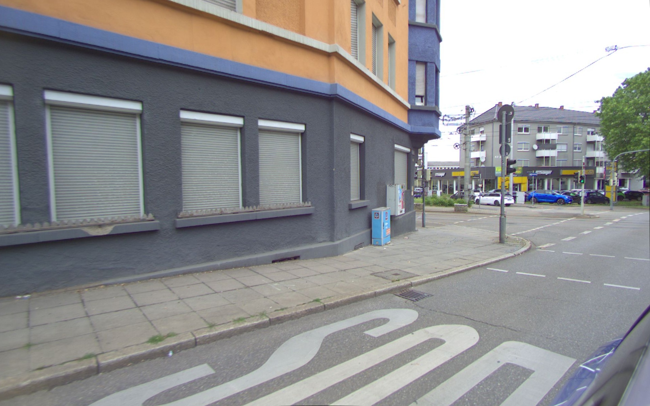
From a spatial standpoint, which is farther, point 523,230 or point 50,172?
point 523,230

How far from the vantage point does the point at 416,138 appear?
14.4m

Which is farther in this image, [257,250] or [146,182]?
[257,250]

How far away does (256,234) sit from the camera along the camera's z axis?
6630 mm

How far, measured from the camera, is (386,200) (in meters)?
11.3

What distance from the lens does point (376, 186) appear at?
10482mm

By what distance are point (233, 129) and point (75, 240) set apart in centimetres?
311

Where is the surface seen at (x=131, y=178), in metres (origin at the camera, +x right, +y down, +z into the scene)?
(-3.02, -0.32, 5.37)

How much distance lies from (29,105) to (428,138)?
1403 cm

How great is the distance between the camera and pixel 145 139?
5295 mm

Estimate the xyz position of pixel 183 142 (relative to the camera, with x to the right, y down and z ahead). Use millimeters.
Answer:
(-2391, -941, 5852)

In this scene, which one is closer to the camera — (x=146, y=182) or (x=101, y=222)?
(x=101, y=222)

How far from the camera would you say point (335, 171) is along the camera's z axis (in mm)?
7878

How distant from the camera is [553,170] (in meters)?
53.1

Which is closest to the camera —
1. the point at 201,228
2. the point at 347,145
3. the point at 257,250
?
the point at 201,228

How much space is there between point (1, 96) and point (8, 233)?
5.51 ft

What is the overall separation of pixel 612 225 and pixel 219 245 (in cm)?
2103

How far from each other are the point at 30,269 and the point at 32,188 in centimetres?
103

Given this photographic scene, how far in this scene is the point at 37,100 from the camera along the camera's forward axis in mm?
4438

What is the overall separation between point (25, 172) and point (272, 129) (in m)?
3.94

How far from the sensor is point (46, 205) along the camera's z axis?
4.53 metres

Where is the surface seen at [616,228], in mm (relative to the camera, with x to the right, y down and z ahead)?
(14265, 1382, 16204)

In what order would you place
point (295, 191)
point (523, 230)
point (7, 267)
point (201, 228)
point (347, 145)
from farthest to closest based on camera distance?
point (523, 230) > point (347, 145) > point (295, 191) > point (201, 228) > point (7, 267)
